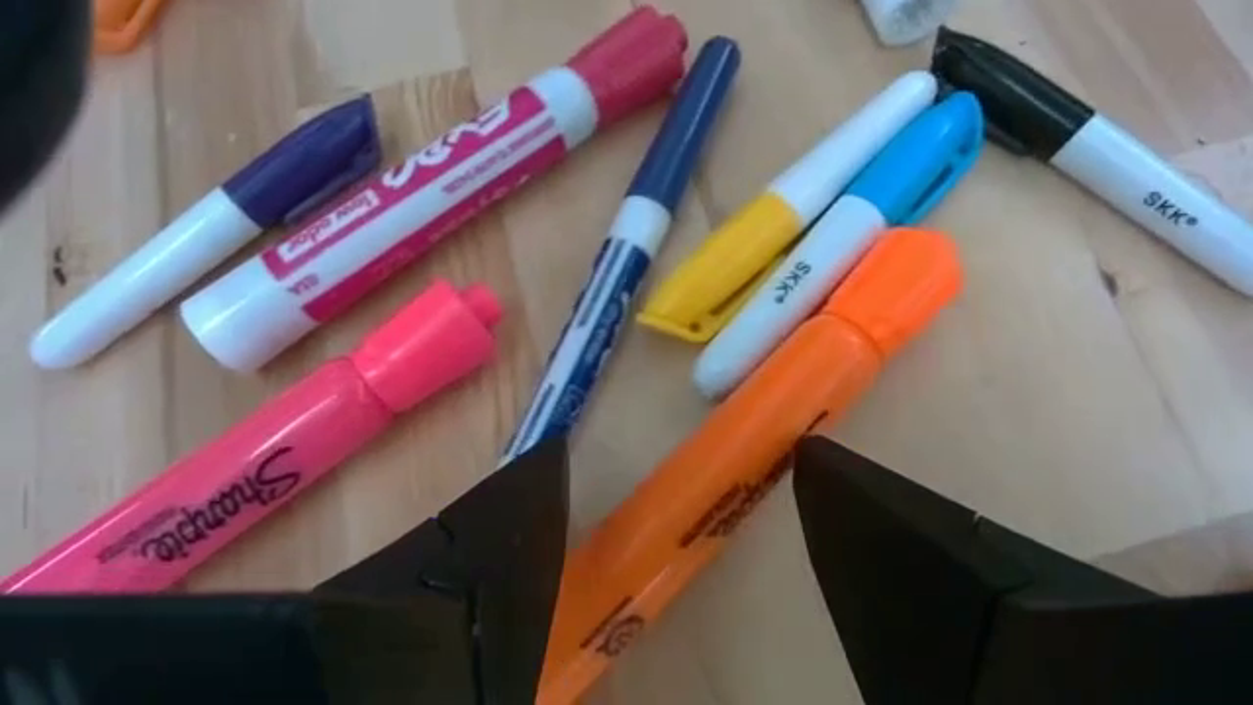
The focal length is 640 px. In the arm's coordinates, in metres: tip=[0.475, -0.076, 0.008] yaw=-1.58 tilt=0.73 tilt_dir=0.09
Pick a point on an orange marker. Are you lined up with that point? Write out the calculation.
Orange marker: at (658, 539)
Spot straight below the gripper: (689, 469)
Gap right in the picture: about -0.005 m
Gap up in the picture: about -0.012 m
Picture right, in the arm's axes = (cos(yaw), sin(yaw)) = (cos(-1.58), sin(-1.58)) = (-0.009, -1.000)
Picture up, in the arm's axes = (-sin(yaw), cos(yaw)) = (1.000, -0.009)
Move = gap right * picture right + gap up * picture up = -0.005 * (-0.009, -1.000) + (-0.012) * (1.000, -0.009) = (-0.012, 0.005) m
New position = tip + move = (0.475, -0.076) + (-0.012, 0.005) = (0.463, -0.071) m
Length of the move = sqrt((-0.012)^2 + 0.005^2) = 0.013 m
Lined up (within 0.02 m)? 0.013 < 0.02, so yes
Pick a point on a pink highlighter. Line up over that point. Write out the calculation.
Pink highlighter: at (224, 488)
Spot straight below the gripper: (689, 469)
Gap right in the picture: about -0.084 m
Gap up in the picture: about -0.003 m
Picture right, in the arm's axes = (cos(yaw), sin(yaw)) = (cos(-1.58), sin(-1.58)) = (-0.009, -1.000)
Picture up, in the arm's axes = (-sin(yaw), cos(yaw)) = (1.000, -0.009)
Move = gap right * picture right + gap up * picture up = -0.084 * (-0.009, -1.000) + (-0.003) * (1.000, -0.009) = (-0.002, 0.084) m
New position = tip + move = (0.475, -0.076) + (-0.002, 0.084) = (0.473, 0.008) m
Length of the move = sqrt((-0.002)^2 + 0.084^2) = 0.084 m
Lined up already (within 0.02 m)? 0.084 >= 0.02, so no
